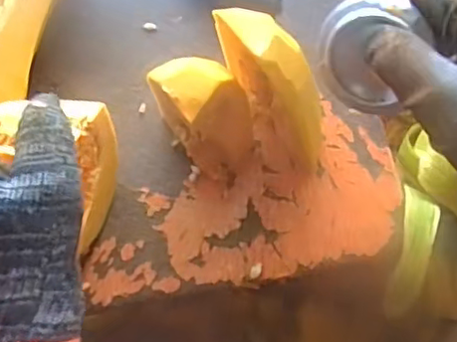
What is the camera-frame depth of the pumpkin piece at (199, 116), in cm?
46.5
